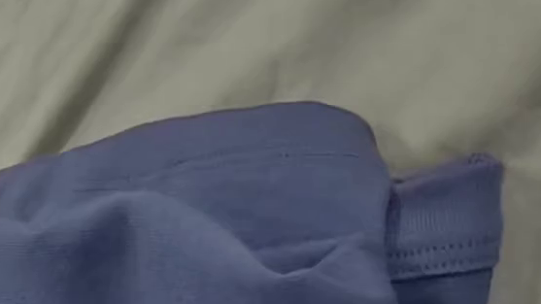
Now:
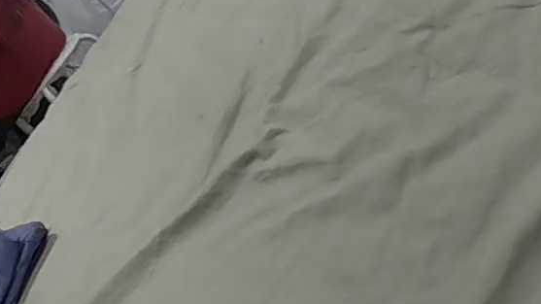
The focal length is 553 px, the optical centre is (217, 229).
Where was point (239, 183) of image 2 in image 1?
out of view
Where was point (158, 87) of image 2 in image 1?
out of view
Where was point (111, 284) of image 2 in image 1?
out of view
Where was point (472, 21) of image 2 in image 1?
out of view
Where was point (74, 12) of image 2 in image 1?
out of view
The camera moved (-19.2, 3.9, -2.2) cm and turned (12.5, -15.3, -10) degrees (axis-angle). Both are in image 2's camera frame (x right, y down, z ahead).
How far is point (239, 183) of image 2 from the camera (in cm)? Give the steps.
Same point in image 1: out of view, so can't triangulate
Estimated depth ≈ 42.5 cm
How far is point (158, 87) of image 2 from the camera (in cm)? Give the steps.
Same point in image 1: out of view, so can't triangulate
Estimated depth ≈ 67.9 cm
